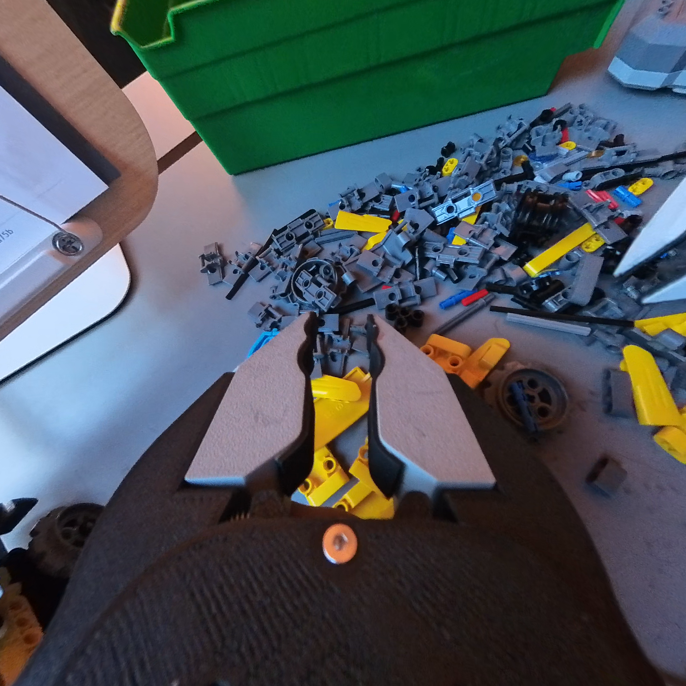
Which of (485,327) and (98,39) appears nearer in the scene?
(485,327)

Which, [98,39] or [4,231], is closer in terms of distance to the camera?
[4,231]

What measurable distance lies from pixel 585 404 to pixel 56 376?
338 millimetres

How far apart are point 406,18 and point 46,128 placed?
0.202 metres

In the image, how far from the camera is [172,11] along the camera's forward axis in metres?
0.152

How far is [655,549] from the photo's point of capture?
123 mm

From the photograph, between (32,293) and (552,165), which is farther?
(552,165)

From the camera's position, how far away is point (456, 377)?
0.304 ft

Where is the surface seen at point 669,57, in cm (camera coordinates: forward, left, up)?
(18.1, -20.5, 18.0)

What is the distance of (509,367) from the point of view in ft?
0.494

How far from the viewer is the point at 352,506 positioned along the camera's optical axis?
0.142m

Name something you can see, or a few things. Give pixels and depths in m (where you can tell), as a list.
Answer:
- grey model (653, 59): 0.185 m
- grey spoked wheel (532, 399): 0.143 m
- wooden paper stand (134, 159): 0.164 m
- blue band (261, 341)
- green bin (371, 74): 0.193 m

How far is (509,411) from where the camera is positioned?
0.140 m

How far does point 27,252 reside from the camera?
145 millimetres

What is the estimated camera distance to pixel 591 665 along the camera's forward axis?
38 mm

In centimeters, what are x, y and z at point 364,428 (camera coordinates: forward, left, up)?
(16.2, -1.2, -4.8)

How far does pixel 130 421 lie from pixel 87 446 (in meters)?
0.032

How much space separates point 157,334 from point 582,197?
294 mm
